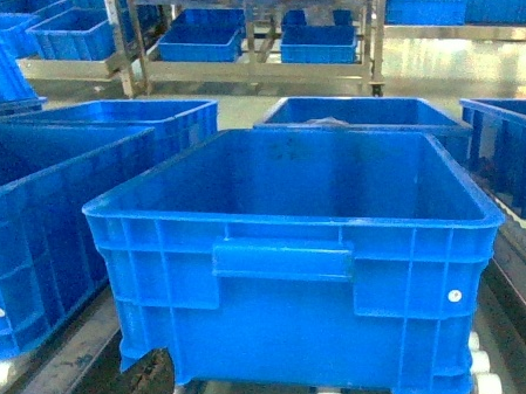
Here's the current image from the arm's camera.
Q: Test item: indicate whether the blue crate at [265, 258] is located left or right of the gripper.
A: left
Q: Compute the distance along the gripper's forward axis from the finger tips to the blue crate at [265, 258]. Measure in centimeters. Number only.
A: 21.2
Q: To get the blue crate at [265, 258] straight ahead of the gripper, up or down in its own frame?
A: down
